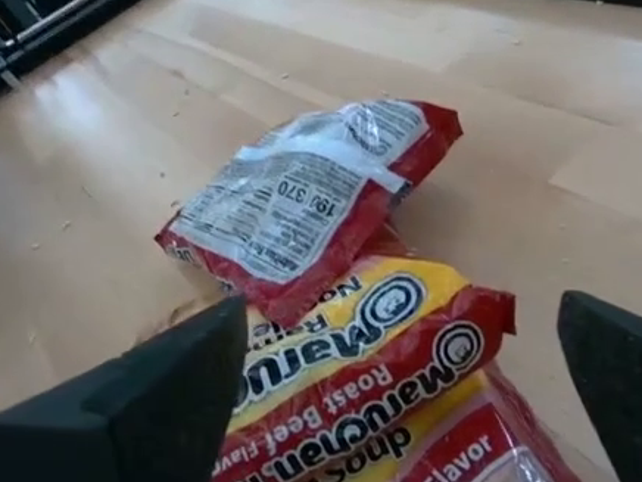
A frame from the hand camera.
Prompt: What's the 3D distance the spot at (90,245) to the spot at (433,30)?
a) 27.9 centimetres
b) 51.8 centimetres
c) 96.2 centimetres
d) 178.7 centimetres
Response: a)

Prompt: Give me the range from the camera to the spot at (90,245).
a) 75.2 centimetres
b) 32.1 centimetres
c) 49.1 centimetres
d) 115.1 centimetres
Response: b)

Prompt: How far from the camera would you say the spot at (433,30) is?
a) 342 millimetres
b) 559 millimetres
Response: a)

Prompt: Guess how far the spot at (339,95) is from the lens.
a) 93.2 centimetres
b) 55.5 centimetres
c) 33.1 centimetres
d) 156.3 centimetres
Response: c)

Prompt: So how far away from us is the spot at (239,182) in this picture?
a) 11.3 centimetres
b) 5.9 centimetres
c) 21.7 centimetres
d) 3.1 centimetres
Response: c)

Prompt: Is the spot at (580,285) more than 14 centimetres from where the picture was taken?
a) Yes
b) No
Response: a)

